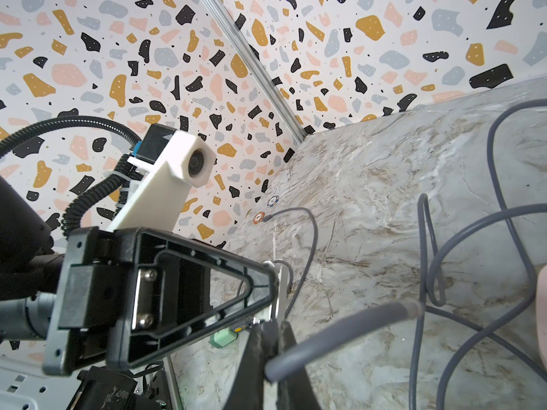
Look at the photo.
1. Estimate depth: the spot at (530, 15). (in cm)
Approximately 35.0 centimeters.
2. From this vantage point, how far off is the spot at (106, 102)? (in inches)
It's 22.7 inches away.
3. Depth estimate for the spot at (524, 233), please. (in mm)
Maybe 246 millimeters.
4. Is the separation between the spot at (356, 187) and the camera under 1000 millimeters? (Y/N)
Y
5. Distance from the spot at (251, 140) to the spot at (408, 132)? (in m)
It's about 0.472 meters.
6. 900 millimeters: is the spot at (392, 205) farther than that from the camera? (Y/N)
N
